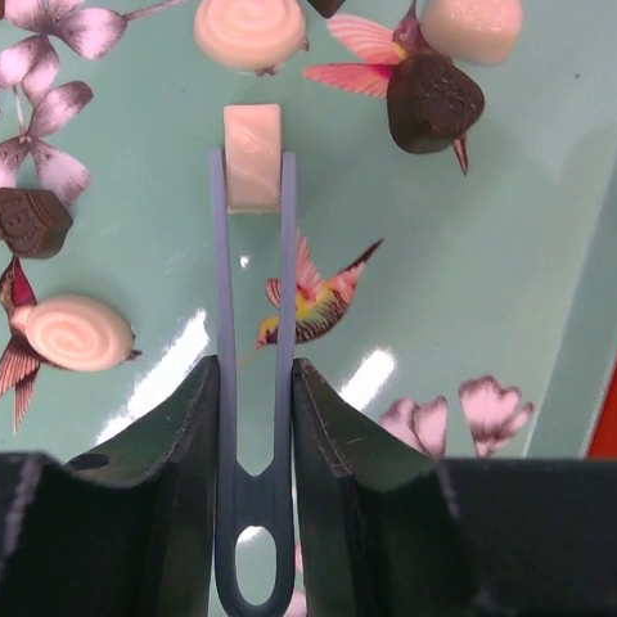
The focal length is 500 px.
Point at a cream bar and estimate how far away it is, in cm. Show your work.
Position in the image: (252, 142)
Opposite edges: (252, 106), (252, 212)
Apparent size = 212 - 106 = 106 px
Real size: about 3.3 cm
Distance = focal length * real size / apparent size = 500 * 3.3 / 106 = 15.6 cm
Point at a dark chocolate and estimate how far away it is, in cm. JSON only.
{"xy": [436, 102], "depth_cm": 16.3}
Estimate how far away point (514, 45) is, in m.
0.176
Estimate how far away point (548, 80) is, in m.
0.177
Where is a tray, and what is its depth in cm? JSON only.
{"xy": [481, 328], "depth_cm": 18.8}
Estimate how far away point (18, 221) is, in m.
0.172
